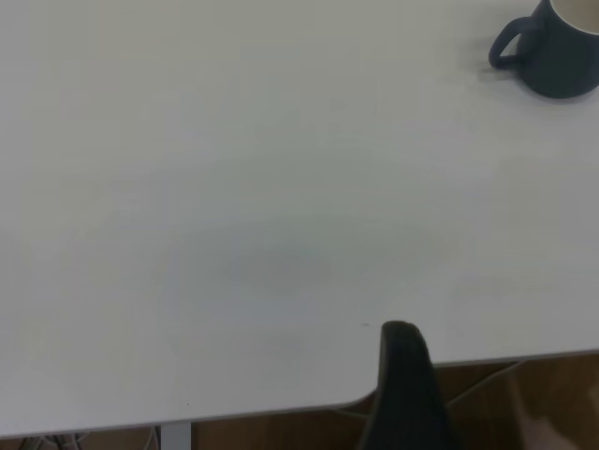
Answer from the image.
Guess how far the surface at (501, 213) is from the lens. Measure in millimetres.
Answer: Approx. 524mm.
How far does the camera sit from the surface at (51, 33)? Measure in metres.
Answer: Approx. 0.608m.
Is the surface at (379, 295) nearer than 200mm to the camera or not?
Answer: No.
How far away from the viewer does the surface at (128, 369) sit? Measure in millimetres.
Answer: Approx. 460mm.
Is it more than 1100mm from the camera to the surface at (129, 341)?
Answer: No.
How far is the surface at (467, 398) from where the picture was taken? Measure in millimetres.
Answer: Approx. 1385mm.
